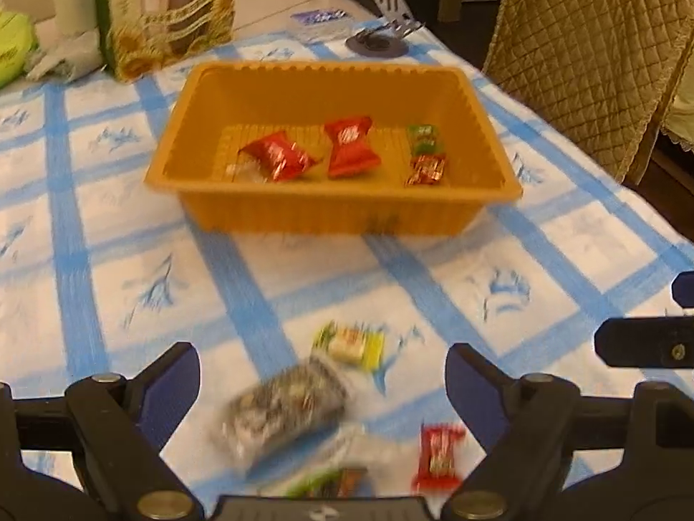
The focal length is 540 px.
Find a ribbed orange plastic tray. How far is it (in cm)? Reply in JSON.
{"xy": [227, 106], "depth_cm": 52.4}
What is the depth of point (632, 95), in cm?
81.2
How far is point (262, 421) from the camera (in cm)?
27.9
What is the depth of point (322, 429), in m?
0.294
